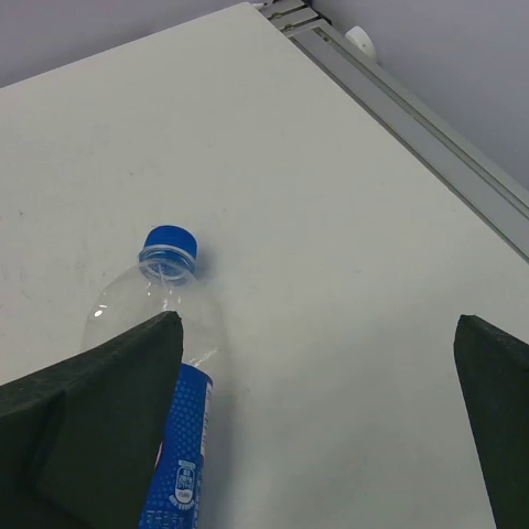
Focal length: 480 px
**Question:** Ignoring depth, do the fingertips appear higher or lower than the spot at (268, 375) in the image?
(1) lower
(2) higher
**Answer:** 2

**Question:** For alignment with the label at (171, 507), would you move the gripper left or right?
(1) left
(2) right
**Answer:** 1

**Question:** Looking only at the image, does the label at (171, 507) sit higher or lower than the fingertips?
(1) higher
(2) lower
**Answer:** 2

